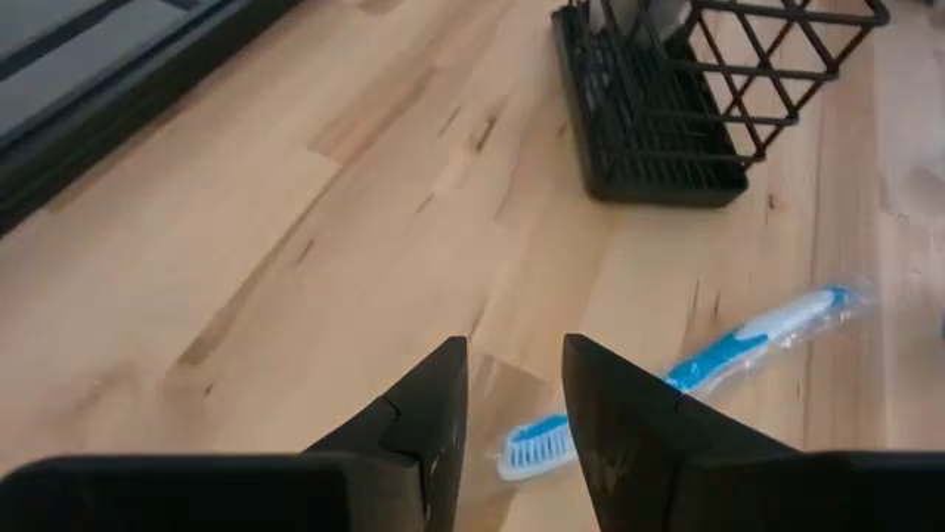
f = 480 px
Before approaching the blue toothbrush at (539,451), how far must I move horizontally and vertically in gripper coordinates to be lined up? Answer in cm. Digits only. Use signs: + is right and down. +1.1, +5.8
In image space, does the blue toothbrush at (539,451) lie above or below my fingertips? below
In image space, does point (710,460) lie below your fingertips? yes
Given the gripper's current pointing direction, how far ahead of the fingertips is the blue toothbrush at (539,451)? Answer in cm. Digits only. 3.5
